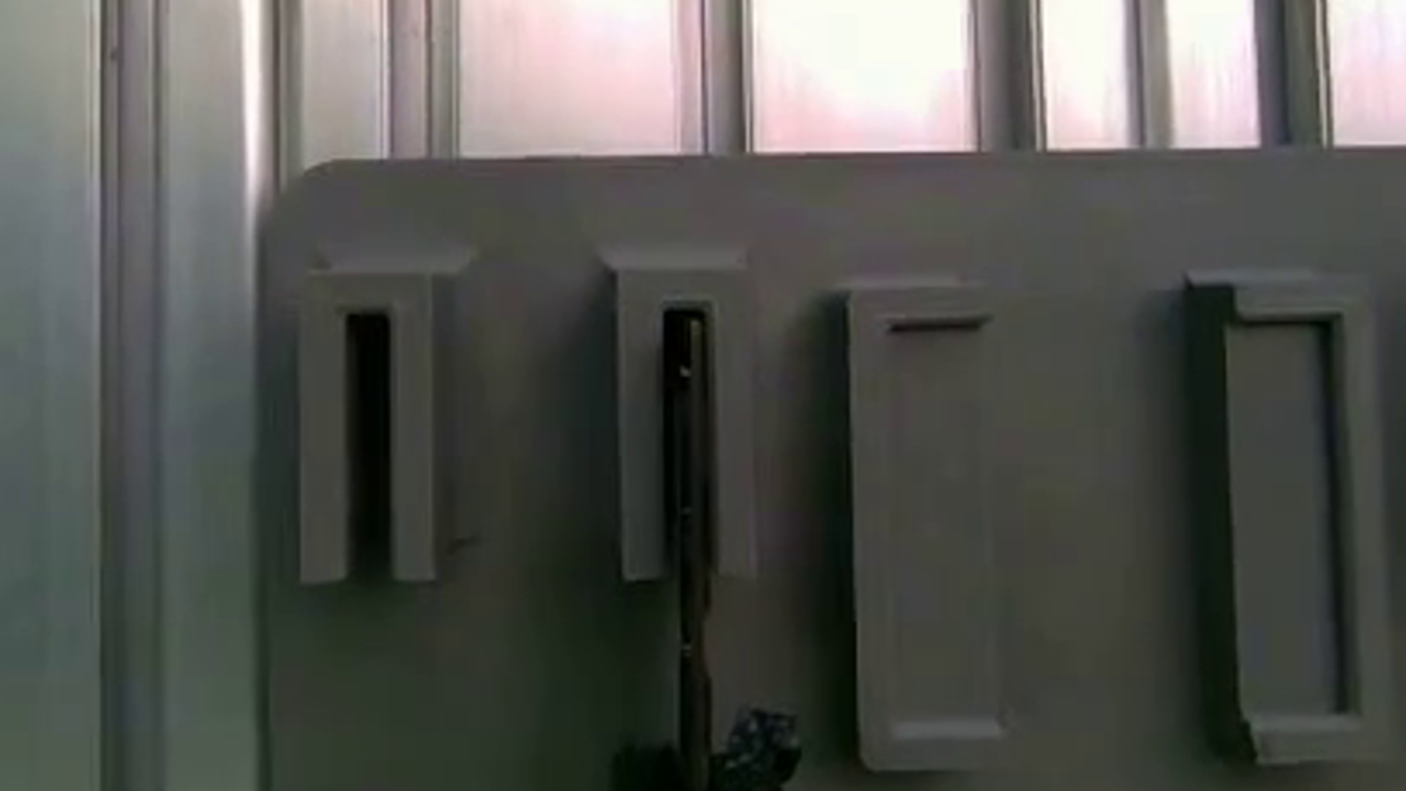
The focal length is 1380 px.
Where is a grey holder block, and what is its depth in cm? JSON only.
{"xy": [1283, 360], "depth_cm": 17.1}
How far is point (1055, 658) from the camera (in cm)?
17.6
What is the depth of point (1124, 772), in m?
0.176
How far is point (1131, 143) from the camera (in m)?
0.185
